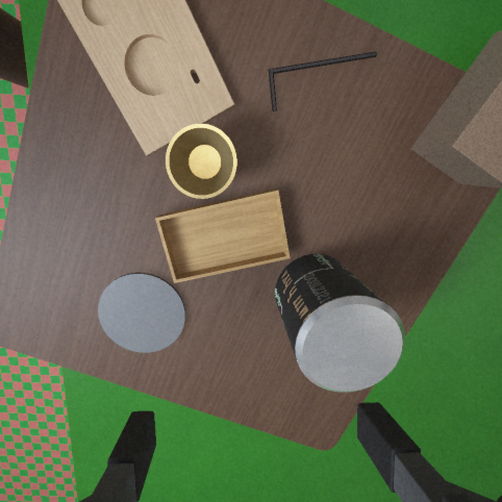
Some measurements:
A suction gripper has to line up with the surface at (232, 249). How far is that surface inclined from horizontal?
0 deg.
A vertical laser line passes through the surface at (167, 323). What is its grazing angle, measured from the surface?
90 deg.
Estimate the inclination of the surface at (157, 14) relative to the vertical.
90 deg.
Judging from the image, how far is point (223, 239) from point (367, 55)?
0.184 meters.
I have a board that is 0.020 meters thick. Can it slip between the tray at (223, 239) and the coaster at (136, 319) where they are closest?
Nope.
